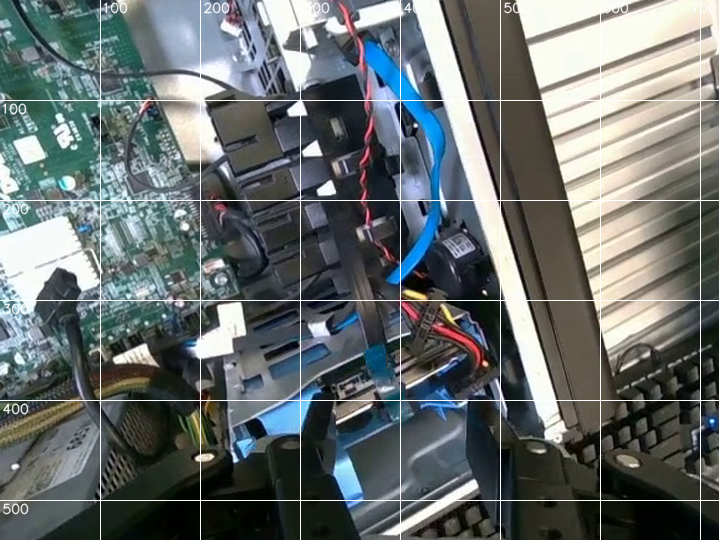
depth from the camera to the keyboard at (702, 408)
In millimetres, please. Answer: About 443 mm
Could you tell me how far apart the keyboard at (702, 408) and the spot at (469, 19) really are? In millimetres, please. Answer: About 440 mm
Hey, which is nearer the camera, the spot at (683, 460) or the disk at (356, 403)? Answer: The disk at (356, 403)
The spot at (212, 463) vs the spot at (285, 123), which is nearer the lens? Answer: The spot at (212, 463)
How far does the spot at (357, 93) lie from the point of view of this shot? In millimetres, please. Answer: About 244 mm
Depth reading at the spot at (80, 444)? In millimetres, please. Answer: About 235 mm
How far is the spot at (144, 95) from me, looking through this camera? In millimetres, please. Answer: About 289 mm
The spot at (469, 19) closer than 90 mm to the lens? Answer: No
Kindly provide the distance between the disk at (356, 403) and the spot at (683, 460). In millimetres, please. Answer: About 404 mm
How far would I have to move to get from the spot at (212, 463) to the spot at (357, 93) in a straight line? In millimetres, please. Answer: About 196 mm
